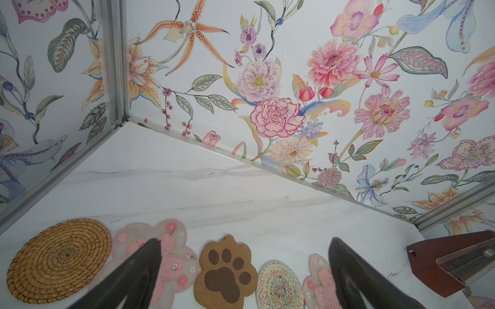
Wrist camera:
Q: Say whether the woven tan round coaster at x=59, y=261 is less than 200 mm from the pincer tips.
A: no
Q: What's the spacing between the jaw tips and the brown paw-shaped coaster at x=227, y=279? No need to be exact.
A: 280 mm
